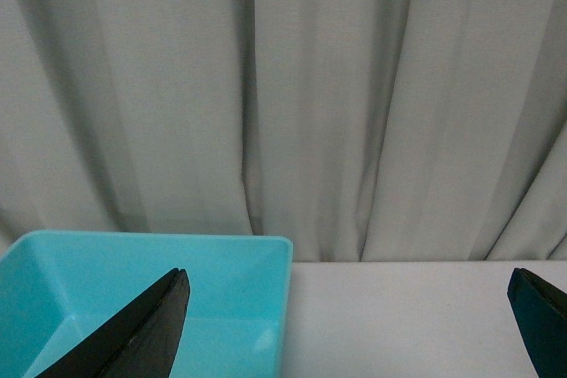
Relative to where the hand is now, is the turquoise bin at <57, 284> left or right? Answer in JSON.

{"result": "left"}

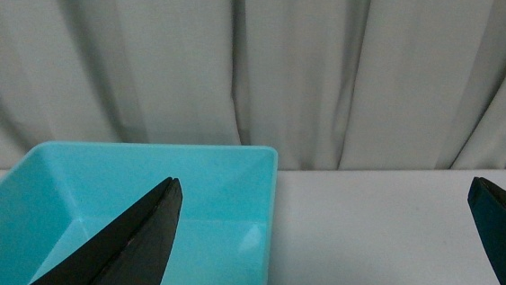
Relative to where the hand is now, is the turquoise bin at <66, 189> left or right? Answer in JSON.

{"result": "left"}

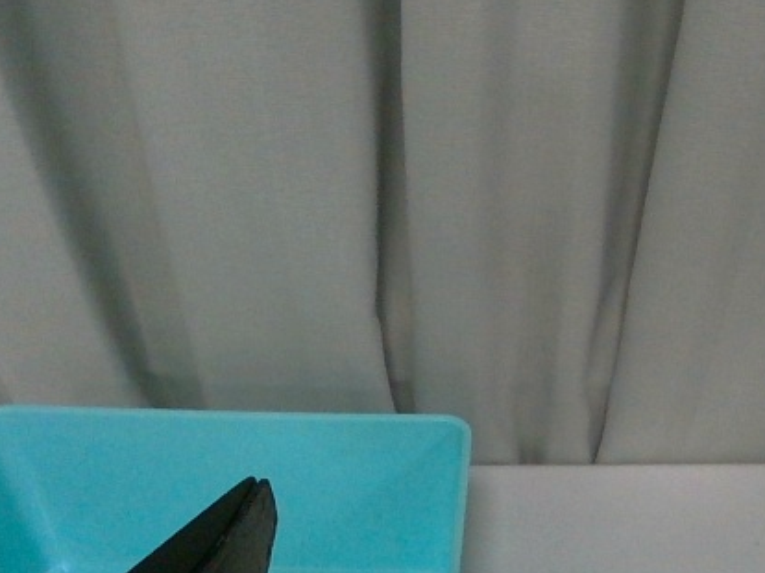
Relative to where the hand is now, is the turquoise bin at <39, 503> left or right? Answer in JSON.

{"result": "left"}

